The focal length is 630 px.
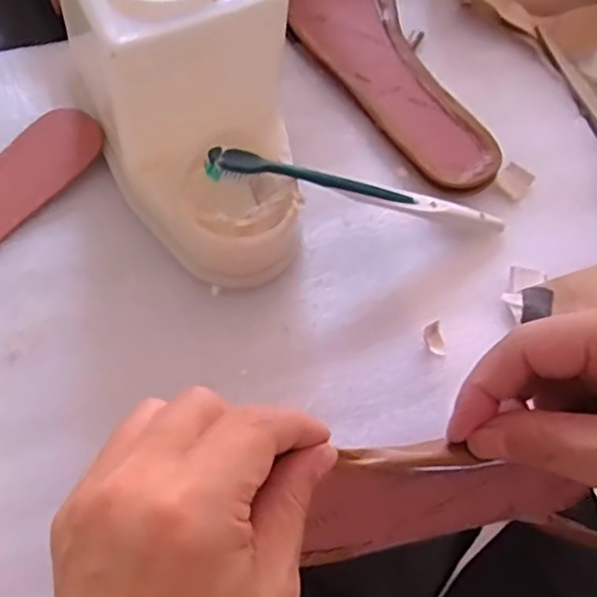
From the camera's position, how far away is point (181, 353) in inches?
13.83

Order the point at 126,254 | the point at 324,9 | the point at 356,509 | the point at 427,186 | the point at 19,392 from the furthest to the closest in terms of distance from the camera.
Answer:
the point at 324,9 → the point at 427,186 → the point at 126,254 → the point at 19,392 → the point at 356,509

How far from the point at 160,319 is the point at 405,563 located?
8.98 inches

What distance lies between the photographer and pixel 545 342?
0.253 m

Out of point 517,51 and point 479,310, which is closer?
point 479,310

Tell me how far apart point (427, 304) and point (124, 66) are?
21.1 cm

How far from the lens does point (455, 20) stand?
0.496m

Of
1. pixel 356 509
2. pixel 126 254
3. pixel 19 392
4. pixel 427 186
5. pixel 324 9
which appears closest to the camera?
pixel 356 509

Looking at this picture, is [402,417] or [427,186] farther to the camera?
[427,186]

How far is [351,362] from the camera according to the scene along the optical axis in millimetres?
364

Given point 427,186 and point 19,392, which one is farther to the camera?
point 427,186

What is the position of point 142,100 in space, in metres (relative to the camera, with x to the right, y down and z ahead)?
(-0.080, -0.099, 0.322)

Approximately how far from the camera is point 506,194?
0.429m

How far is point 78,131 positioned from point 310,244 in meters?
0.163

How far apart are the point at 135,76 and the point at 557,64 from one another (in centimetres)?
31.7

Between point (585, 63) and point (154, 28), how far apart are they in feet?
1.105

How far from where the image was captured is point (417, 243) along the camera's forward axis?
40.1cm

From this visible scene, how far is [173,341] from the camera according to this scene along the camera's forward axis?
0.353m

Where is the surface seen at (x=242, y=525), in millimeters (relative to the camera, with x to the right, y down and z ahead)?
(-17, 71, 189)

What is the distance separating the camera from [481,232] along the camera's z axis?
40.3cm

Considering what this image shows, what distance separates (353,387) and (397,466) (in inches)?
3.63

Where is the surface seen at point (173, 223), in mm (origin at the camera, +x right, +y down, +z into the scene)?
(-73, -43, 360)

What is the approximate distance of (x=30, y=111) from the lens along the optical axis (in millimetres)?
422
